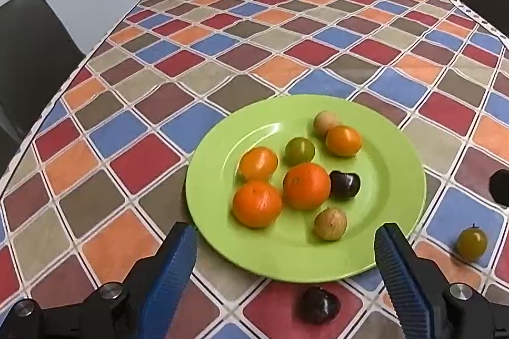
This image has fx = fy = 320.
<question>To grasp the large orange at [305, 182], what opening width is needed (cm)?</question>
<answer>I'd say 3.9 centimetres.</answer>
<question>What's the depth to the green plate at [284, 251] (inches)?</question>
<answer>The camera is 9.5 inches from the green plate at [284, 251].</answer>
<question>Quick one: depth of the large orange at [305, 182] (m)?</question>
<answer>About 0.260 metres.</answer>
